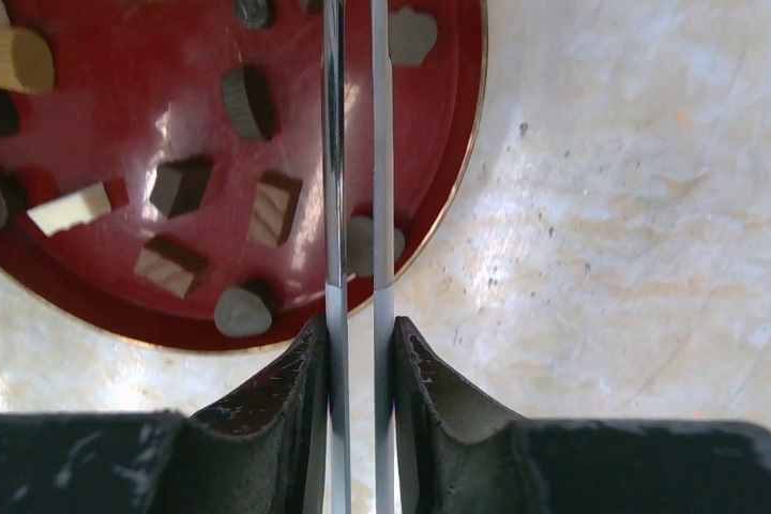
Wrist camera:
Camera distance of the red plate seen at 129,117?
about 24.4 centimetres
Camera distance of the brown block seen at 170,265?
about 25.7 centimetres
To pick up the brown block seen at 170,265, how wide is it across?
about 3.5 centimetres
